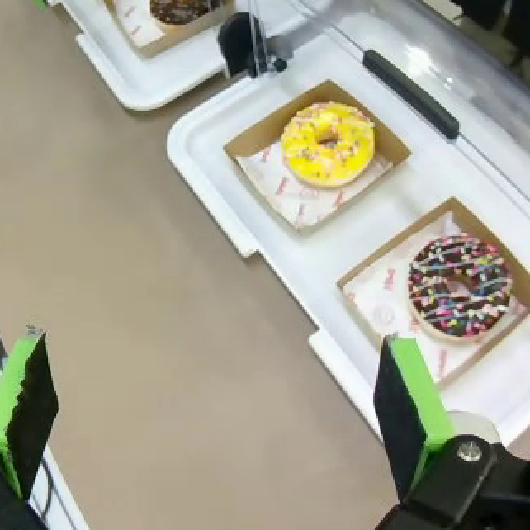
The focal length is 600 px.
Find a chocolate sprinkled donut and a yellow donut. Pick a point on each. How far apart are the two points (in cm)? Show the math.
Chocolate sprinkled donut: pixel (180, 0), depth ≈ 75.6 cm
Yellow donut: pixel (327, 141), depth ≈ 58.9 cm
Offset across the image ≈ 24.5 cm
Depth offset = 75.6 - 58.9 = 16.7 cm
Distance = √(offset across the image² + depth offset²) = √(24.5² + 16.7²) = 29.7 cm
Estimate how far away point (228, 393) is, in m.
0.51
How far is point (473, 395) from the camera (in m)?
0.45
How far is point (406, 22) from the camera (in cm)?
47.8
